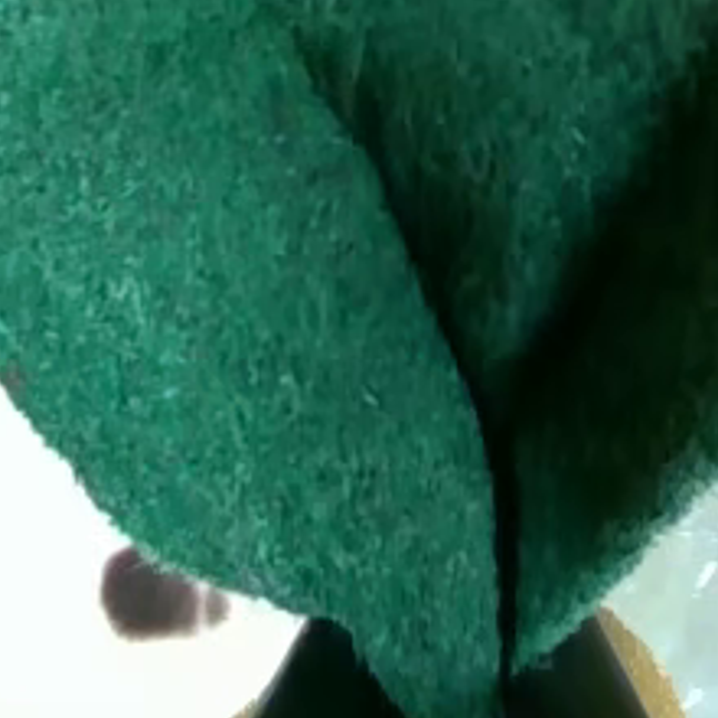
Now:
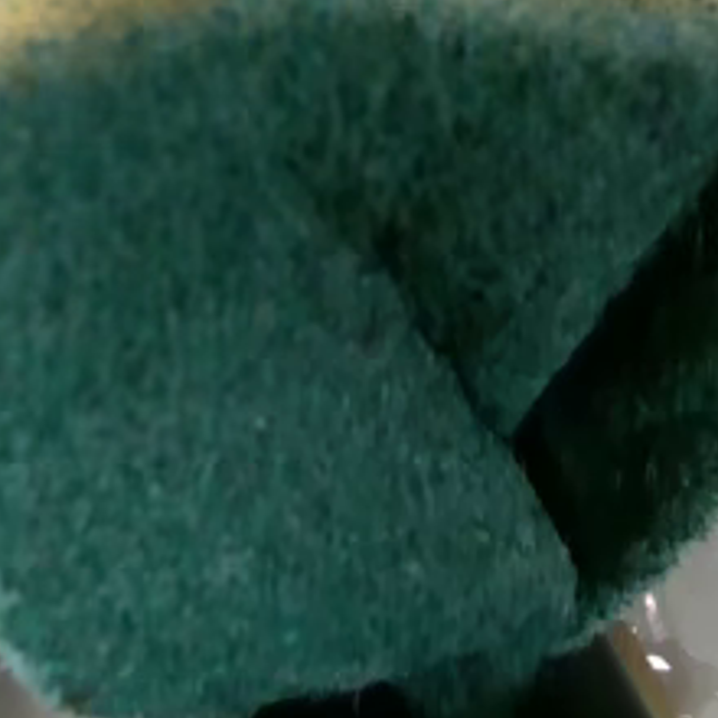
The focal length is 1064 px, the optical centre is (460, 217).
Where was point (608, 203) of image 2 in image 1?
moved
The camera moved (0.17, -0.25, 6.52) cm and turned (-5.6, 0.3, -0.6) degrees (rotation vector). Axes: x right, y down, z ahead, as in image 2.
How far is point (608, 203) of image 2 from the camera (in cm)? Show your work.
Match in image 1: it moved, so can't triangulate
Depth ≈ 6.3 cm
